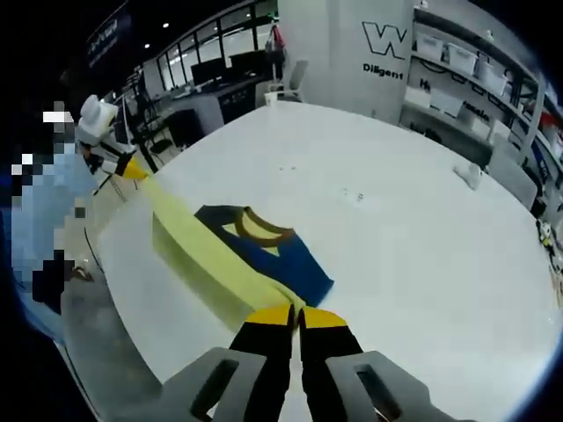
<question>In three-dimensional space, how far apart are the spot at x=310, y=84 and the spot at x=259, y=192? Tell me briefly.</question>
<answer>It comes to 235 cm.</answer>
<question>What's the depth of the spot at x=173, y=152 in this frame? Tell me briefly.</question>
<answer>Its depth is about 228 cm.</answer>
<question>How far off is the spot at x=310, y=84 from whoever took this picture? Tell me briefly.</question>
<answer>200 cm.</answer>
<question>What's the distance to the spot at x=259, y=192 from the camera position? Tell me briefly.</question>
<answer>45 cm, roughly.</answer>
